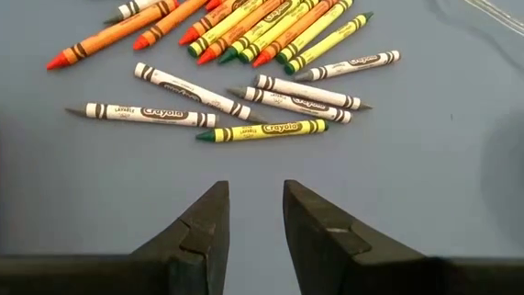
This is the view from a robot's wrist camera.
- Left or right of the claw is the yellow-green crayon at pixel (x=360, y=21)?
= right
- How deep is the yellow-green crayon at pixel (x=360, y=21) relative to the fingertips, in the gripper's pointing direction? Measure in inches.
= 6.0
